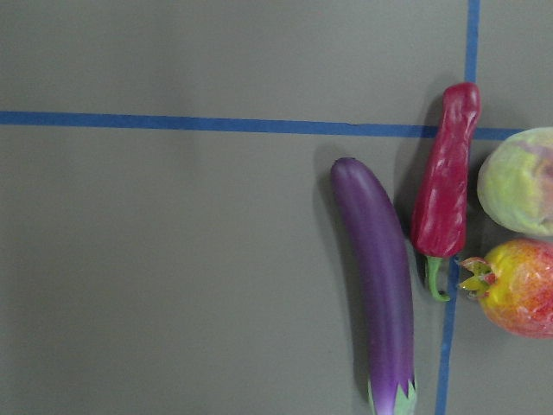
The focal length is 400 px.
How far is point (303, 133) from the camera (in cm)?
32.2
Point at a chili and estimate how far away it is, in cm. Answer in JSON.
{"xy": [444, 190], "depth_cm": 30.3}
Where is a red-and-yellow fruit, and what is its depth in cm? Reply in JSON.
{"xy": [519, 284], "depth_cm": 29.2}
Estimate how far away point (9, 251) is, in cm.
31.0
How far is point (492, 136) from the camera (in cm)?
33.9
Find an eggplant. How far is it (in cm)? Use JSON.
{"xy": [381, 277], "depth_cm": 30.6}
